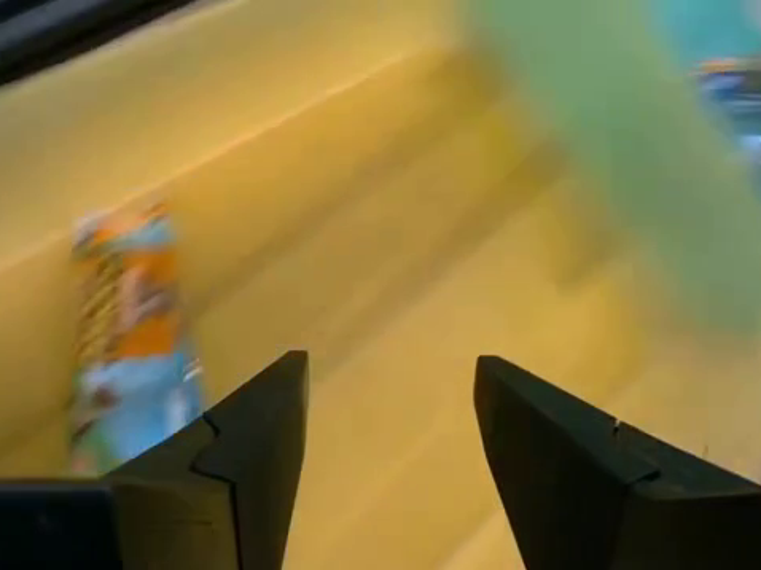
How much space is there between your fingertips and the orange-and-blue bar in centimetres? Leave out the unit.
8.4
